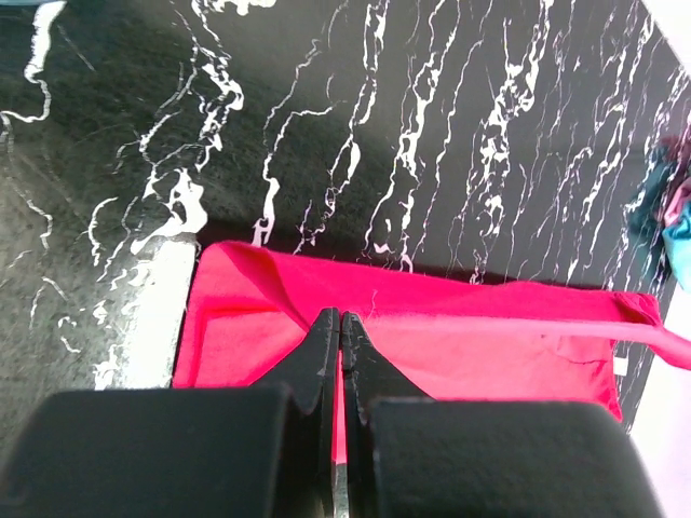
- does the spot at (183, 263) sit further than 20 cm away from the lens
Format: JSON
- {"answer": true}
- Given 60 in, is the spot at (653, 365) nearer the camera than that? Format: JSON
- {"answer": true}
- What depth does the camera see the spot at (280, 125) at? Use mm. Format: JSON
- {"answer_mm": 286}
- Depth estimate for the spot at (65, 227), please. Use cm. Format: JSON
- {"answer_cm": 22.8}
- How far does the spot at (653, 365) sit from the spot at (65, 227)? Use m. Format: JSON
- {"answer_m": 0.929}
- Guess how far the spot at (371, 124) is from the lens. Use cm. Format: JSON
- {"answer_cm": 32.7}
